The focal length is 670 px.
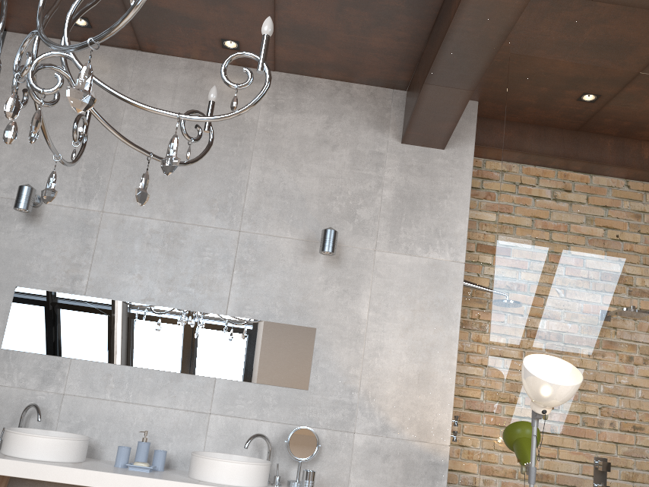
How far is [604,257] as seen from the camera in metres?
3.70

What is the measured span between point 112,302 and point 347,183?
1645mm

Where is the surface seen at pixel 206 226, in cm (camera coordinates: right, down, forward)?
(-75, -11, 424)

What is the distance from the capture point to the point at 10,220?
13.7 ft

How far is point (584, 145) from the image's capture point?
3.86 metres

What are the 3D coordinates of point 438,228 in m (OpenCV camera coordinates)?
(0.73, -0.10, 4.34)

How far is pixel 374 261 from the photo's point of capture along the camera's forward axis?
4260mm

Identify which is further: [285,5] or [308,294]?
[308,294]

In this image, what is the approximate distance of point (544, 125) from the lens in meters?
3.87

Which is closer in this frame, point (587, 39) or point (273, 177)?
point (587, 39)

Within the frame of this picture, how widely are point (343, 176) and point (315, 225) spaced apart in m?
0.38

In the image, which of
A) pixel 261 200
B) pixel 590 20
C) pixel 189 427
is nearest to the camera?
pixel 590 20

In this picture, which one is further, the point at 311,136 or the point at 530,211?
the point at 311,136

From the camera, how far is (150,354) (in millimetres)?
4016

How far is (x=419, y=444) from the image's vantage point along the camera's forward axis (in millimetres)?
4009

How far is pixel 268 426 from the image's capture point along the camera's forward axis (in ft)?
13.0

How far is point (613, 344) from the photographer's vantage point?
3.59 metres

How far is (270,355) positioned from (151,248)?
1.00 meters

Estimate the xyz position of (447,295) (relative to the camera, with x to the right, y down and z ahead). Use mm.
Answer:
(776, 325, 4241)

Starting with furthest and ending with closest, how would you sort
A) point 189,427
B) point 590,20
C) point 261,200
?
point 261,200, point 189,427, point 590,20

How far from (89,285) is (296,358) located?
134 centimetres

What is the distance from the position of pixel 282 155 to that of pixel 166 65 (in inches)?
38.9

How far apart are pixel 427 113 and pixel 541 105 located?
2.15ft
